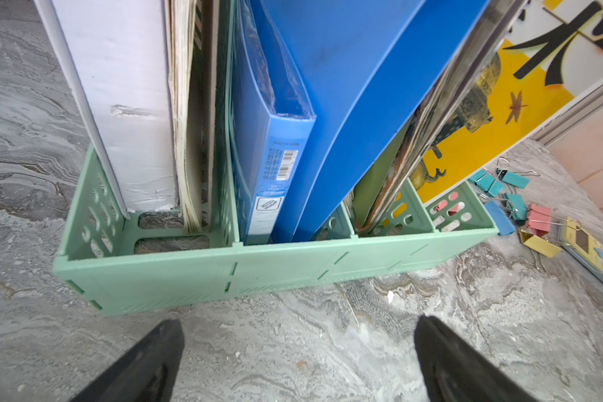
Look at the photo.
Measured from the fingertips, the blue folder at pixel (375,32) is 10.1 cm away.
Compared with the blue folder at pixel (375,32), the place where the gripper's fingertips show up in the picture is lower.
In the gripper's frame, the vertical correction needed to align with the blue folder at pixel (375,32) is 9.3 cm up.
